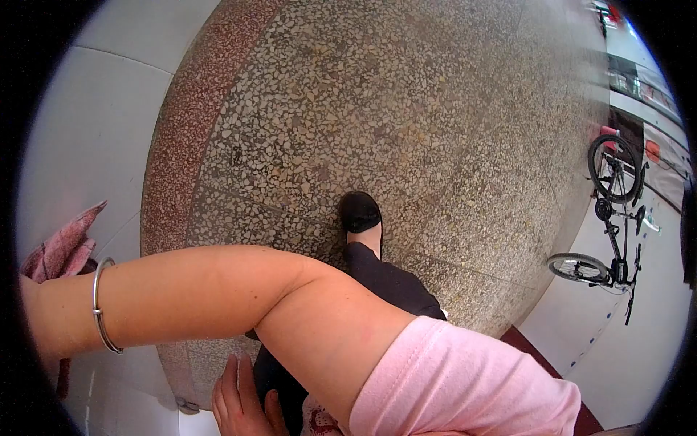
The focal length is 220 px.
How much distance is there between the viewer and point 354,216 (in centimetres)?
48.4

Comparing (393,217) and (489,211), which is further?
(489,211)

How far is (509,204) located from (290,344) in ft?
3.081

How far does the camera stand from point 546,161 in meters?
0.756

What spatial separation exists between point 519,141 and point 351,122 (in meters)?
0.656

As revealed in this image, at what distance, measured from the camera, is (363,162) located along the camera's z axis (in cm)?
48.2

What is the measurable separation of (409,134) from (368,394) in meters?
0.518

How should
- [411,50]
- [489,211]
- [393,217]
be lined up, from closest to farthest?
[411,50] → [393,217] → [489,211]

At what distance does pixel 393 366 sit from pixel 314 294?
0.065m

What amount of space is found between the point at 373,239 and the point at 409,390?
0.428m

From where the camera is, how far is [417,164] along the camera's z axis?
1.733 ft

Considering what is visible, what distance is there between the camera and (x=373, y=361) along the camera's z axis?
0.102 m

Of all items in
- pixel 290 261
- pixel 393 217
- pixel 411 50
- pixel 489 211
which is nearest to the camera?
pixel 290 261

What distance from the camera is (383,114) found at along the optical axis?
1.453 feet

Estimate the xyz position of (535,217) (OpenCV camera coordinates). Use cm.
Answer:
(95.1, -7.6, 91.6)

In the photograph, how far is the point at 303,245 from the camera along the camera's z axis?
522mm

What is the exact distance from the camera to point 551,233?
1143mm

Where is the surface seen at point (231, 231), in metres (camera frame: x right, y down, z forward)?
(-0.281, -0.001, 0.440)

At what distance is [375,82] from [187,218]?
0.501m

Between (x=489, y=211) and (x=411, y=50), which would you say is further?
(x=489, y=211)

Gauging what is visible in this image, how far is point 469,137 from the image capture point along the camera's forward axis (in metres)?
0.547

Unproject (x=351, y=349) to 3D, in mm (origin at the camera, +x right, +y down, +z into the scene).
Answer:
(-3, 62, 107)
